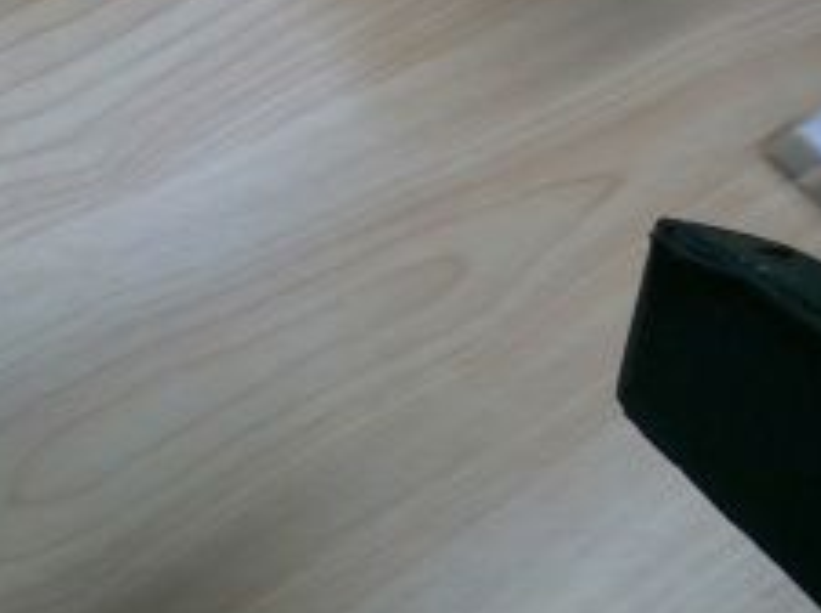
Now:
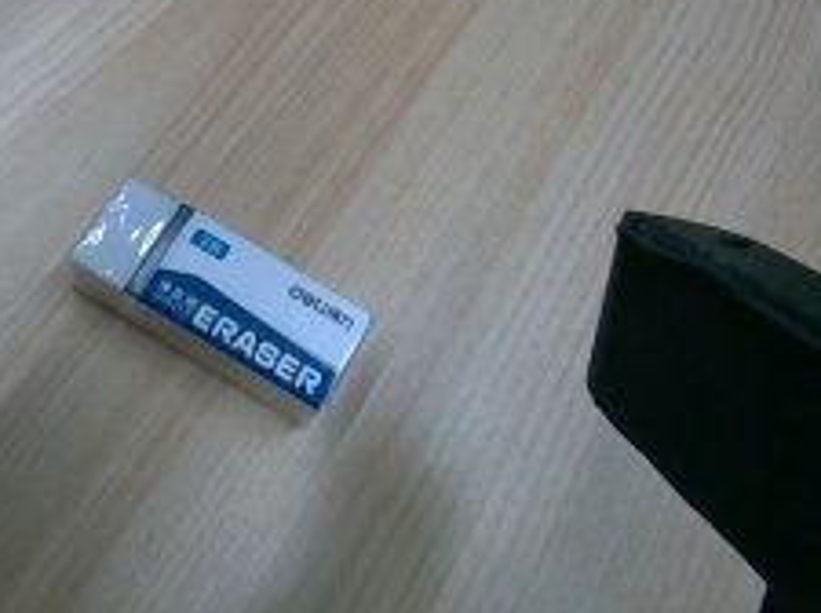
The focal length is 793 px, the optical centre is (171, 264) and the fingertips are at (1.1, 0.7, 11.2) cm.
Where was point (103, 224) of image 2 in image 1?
[818, 120]
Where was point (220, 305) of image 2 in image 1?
out of view
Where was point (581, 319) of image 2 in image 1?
out of view
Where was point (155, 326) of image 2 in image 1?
out of view
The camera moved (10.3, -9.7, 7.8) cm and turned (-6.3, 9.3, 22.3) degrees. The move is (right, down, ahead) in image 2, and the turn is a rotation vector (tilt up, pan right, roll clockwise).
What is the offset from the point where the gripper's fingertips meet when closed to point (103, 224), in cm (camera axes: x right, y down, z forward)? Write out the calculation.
In image 1: (818, 120)
Lens distortion: small
Corrected for the turn = (818, 120) rotated by (6.3, -9.3, -22.3) degrees = (542, -150)
Disparity in x = 542 - 103 = 439 px
Pixels from centre = 542 - 171 = 371 px
Depth = (focal length * move right - pixels from centre * move ahead) / disparity = (793 * 10.3 - 371 * 7.8) / 439 = (8167.9 - 2893.8) / 439 = 5274.1 / 439 = 12.0 cm
Right of the camera = (x - centre x) * depth / focal length = (103 - 171) * 12.0 / 793 = -1.0 cm
Down from the camera = (y - centre y) * depth / focal length = (224 - 264) * 12.0 / 793 = -0.6 cm
Offset = (right, down, depth) - fingertips = (-1.0, -0.6, 12.0) - (1.1, 0.7, 11.2) = (-2.1, -1.3, 0.8) cm
Between the fingers? maybe
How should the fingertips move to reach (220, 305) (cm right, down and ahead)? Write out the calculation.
In image 1: out of view, so can't triangulate
Depth by eye ≈ 11.4 cm
Right of the camera = (x - centre x) * depth / focal length = (220 - 171) * 11.4 / 793 = 0.7 cm
Down from the camera = (y - centre y) * depth / focal length = (305 - 264) * 11.4 / 793 = 0.6 cm
Offset = (right, down, depth) - fingertips = (0.7, 0.6, 11.4) - (1.1, 0.7, 11.2) = (-0.4, -0.1, 0.2) cm
Between the fingers? yes
